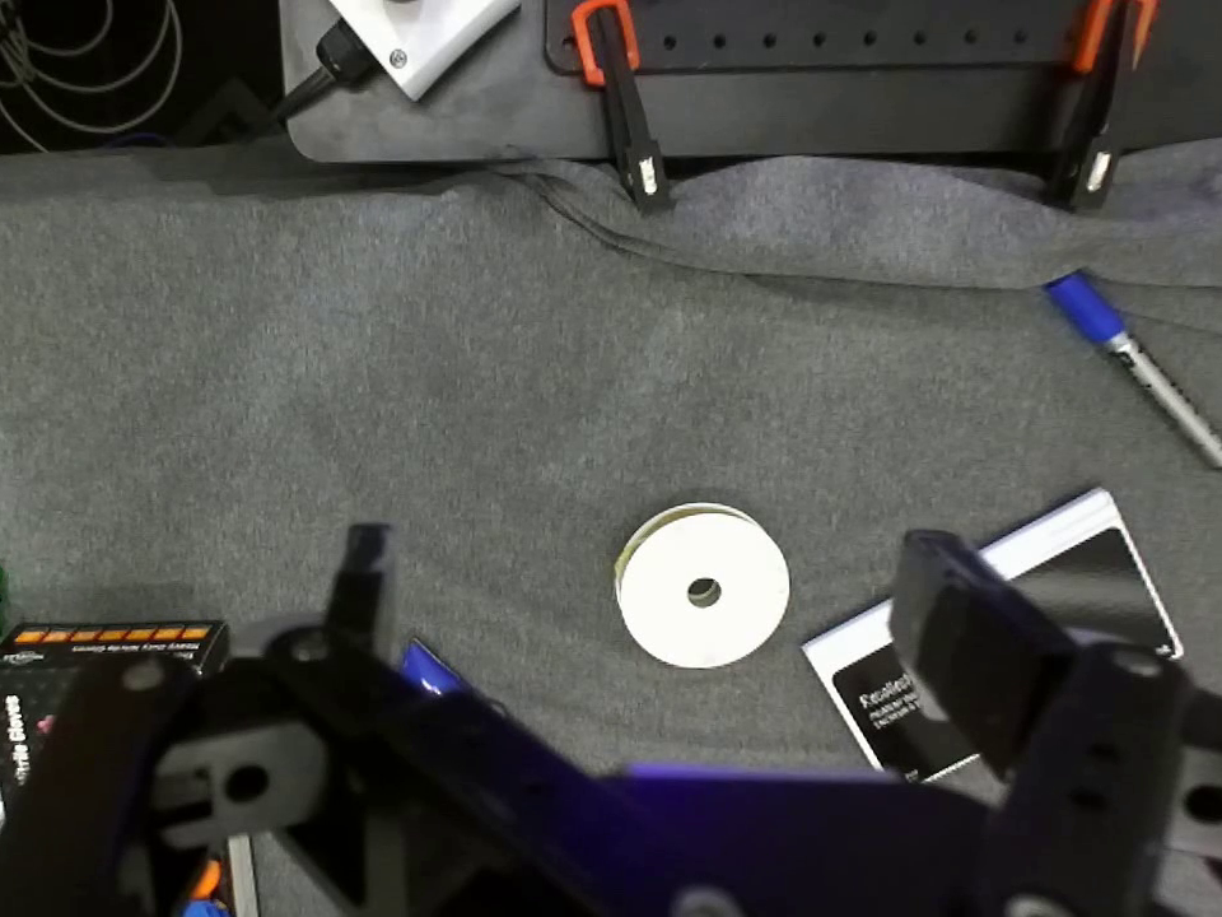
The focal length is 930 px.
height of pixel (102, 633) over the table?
~0.6 in
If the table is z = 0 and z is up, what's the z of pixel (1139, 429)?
~0.0 in
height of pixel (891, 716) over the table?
~0.6 in
